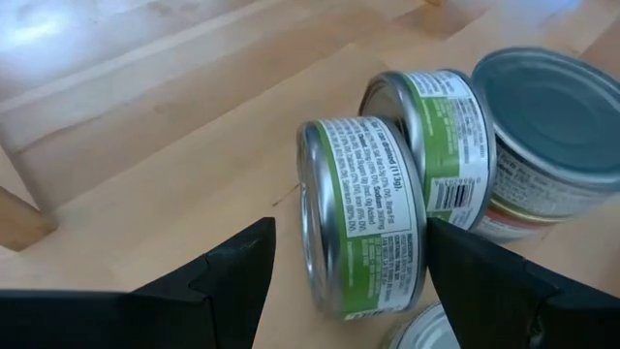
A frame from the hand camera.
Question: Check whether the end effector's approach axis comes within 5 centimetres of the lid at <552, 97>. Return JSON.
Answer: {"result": false}

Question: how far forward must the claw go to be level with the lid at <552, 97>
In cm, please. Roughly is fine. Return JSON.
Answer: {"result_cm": 6}

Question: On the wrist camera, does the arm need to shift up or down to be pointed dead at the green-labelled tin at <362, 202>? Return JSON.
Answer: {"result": "up"}

